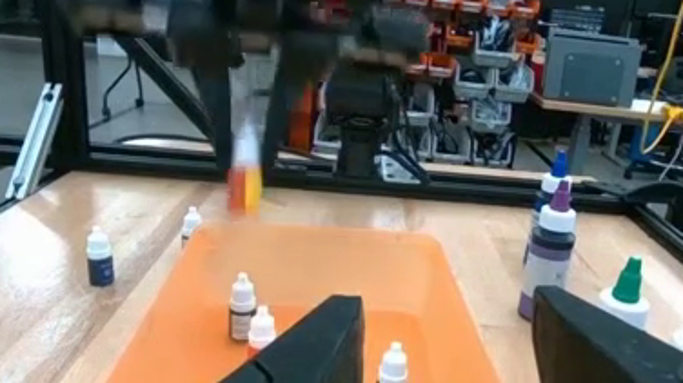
- What is the fingertip distance to the bottle located at (x=554, y=235) (m)? Round it.
- approx 0.38 metres
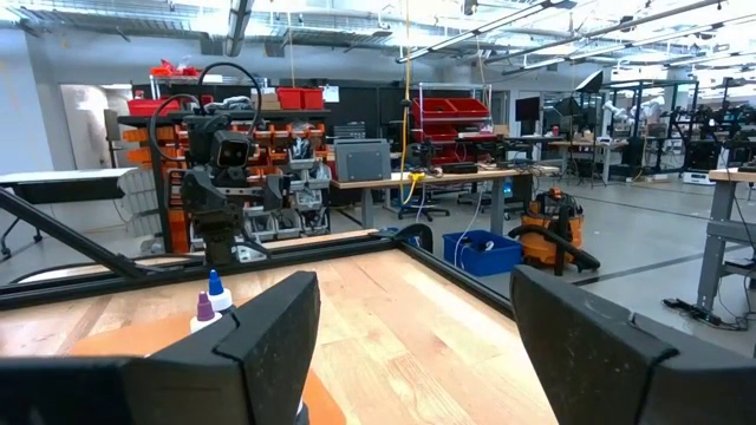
- What is the fingertip distance to the bottle located at (x=203, y=307) (m)? Round it.
- approx 0.34 metres
